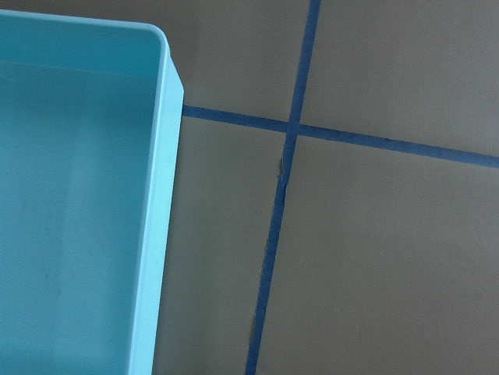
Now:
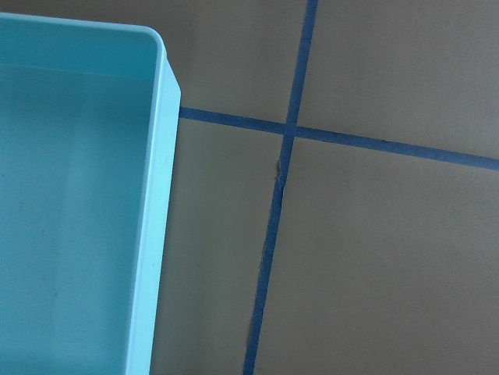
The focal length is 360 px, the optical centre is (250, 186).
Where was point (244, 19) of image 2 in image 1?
[247, 17]
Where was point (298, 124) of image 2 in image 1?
[301, 122]
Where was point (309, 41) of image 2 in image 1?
[313, 40]
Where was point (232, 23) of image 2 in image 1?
[235, 22]
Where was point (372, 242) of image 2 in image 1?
[375, 241]
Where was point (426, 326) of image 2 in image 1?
[429, 325]
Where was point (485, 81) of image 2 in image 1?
[488, 80]
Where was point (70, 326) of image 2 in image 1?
[73, 325]
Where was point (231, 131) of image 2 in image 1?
[234, 129]
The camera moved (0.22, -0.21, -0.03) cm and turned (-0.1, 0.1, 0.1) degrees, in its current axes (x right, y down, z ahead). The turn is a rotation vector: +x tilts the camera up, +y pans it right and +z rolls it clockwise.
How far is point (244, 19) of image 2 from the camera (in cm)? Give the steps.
Match in image 1: (247, 17)
Lens distortion: small
Without the rotation = (247, 17) rotated by (0.1, -0.1, -0.1) degrees = (246, 16)
Disparity in y = 16 - 19 = -3 px, too small to triangulate
Estimated depth ~ 33.5 cm
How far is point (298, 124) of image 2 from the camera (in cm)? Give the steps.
Match in image 1: (301, 122)
Lens distortion: small
Without the rotation = (301, 122) rotated by (0.1, -0.1, -0.1) degrees = (300, 121)
Disparity in y = 121 - 124 = -3 px, too small to triangulate
Estimated depth ~ 33.7 cm
